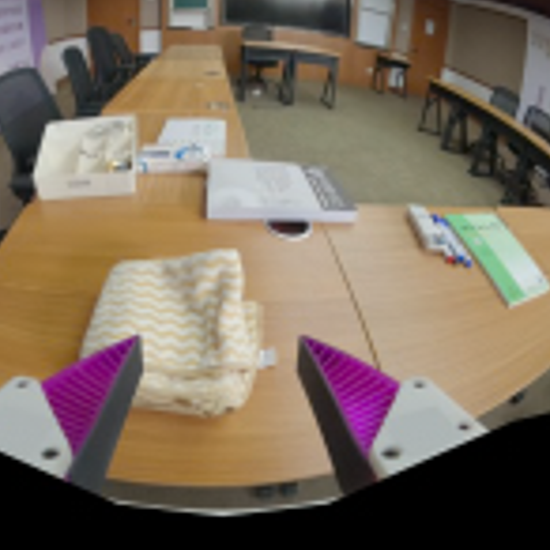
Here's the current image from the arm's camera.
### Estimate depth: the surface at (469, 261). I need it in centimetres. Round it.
Around 57 cm

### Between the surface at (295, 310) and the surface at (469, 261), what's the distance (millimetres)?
Around 376 mm

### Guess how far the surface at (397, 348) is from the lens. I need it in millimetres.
Around 425 mm

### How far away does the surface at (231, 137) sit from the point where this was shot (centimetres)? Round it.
Around 86 cm

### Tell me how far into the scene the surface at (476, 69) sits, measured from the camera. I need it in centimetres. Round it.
Around 465 cm

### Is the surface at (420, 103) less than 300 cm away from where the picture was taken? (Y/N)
N

